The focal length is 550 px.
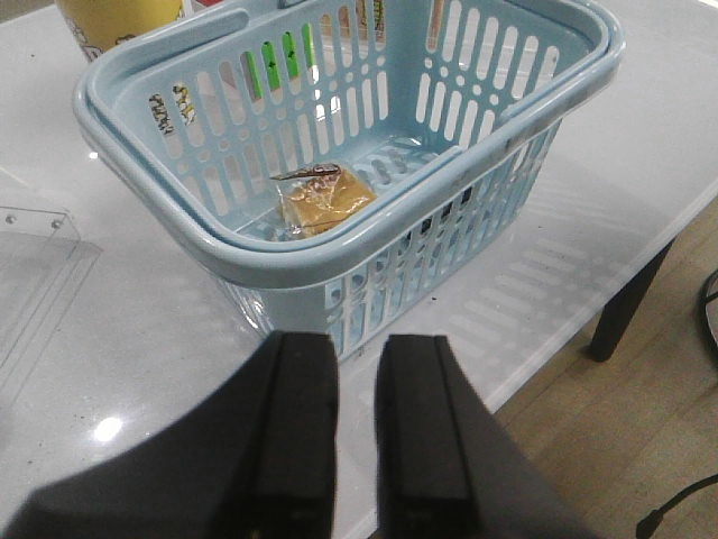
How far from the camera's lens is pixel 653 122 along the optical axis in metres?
0.58

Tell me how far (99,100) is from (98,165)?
27.3 cm

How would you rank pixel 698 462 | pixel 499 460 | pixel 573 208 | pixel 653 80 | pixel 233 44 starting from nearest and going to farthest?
1. pixel 499 460
2. pixel 233 44
3. pixel 573 208
4. pixel 653 80
5. pixel 698 462

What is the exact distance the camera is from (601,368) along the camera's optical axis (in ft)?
4.01

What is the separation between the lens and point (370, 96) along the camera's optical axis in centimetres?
55.9

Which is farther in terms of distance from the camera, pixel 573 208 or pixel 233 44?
pixel 573 208

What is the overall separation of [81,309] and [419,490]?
45.3 cm

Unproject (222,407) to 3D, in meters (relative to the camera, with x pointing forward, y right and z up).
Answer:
(0.087, -0.022, -0.025)

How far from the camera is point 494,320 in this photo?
1.428 ft

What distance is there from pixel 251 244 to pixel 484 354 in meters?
0.23

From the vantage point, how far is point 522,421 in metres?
1.15

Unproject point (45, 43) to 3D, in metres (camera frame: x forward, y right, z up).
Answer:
(0.712, -0.404, 0.258)

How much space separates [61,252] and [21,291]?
4.6 cm

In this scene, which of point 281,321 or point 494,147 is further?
point 281,321

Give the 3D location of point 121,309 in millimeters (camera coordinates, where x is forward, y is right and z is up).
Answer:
(455, -196, -53)

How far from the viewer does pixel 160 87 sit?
1.246ft

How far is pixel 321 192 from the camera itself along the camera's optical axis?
0.45 metres

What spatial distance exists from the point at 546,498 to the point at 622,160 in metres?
0.54

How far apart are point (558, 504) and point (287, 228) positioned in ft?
1.22

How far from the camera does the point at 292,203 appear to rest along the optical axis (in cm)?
43.3

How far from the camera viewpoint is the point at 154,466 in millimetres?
71

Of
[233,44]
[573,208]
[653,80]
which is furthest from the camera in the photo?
[653,80]

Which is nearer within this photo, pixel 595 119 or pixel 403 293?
pixel 403 293
